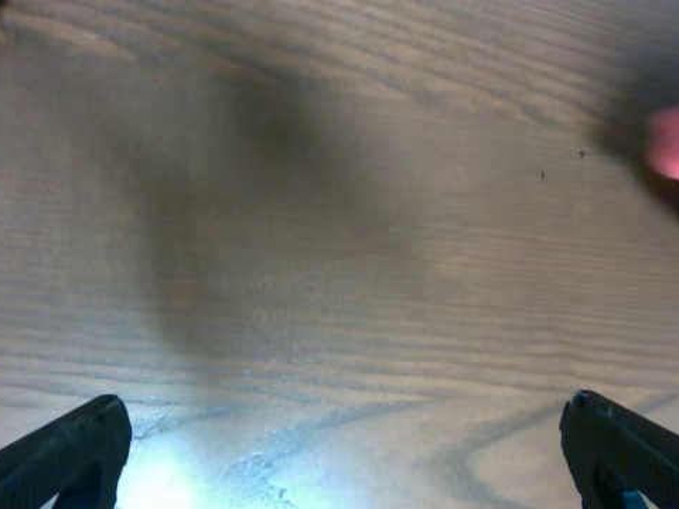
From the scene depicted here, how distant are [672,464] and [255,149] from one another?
233 mm

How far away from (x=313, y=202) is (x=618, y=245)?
21.8 centimetres

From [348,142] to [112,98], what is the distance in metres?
0.130

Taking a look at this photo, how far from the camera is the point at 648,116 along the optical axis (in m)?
0.340

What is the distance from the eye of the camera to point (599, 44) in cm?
33.7

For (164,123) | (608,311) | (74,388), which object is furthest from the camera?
(608,311)

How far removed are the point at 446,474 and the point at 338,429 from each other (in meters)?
0.070

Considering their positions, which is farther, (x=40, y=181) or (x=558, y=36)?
(x=558, y=36)

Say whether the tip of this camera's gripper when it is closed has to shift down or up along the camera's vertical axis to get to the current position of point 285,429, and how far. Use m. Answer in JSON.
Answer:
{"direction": "down", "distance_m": 0.058}

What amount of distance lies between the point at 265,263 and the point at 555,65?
9.83 inches

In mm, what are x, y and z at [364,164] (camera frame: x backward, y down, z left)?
(-274, -53, -15)

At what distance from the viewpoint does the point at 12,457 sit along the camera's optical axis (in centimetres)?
6.7

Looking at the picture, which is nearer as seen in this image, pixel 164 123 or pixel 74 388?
pixel 74 388

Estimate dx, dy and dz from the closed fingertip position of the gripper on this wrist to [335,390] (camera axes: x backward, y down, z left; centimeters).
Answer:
(-15.6, 4.1, 0.2)

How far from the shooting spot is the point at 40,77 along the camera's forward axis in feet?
0.770

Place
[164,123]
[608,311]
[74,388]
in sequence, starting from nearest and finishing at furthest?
[74,388] < [164,123] < [608,311]

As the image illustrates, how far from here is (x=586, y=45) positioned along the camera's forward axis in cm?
33.3

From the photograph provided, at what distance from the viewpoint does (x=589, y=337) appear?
11.77 inches

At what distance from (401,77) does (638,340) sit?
239 millimetres

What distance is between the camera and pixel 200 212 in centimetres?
24.6

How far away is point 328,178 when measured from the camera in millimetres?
267

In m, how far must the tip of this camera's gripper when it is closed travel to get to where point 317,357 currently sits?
0.158

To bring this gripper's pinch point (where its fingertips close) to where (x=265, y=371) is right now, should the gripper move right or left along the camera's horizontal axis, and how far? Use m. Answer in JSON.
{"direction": "left", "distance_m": 0.040}

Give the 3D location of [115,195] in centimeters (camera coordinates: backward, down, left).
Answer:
(-23.6, -3.0, 11.5)

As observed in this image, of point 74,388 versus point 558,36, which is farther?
point 558,36

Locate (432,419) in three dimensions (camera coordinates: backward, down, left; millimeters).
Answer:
(-263, 95, -53)

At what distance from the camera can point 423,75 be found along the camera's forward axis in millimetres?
293
